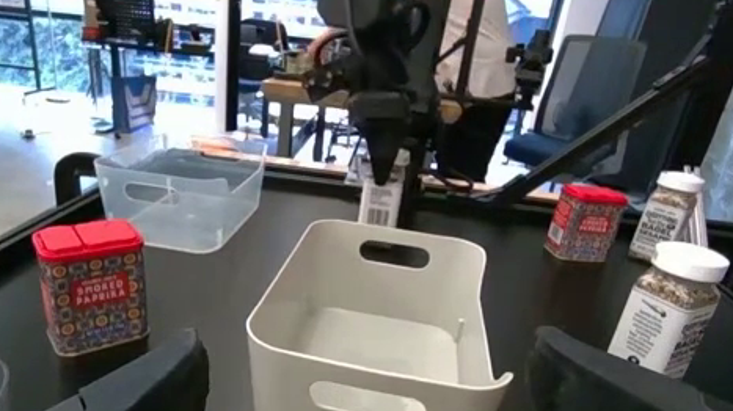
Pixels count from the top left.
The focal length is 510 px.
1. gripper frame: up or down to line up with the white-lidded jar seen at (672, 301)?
Down.
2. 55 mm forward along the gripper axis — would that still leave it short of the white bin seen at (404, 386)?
Yes.
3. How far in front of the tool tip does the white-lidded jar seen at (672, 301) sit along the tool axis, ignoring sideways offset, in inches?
9.6 in.
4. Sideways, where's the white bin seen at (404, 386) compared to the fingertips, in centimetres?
Right by 3.3 cm.
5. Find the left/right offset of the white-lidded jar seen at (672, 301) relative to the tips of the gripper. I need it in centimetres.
Right by 24.8 cm.
